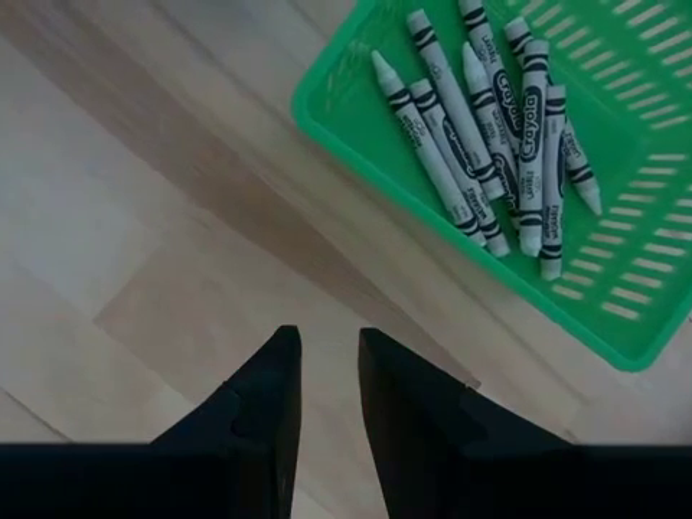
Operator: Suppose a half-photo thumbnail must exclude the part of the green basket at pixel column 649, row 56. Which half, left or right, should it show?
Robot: Left
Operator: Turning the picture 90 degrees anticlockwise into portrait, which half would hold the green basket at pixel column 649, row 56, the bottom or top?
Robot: Top
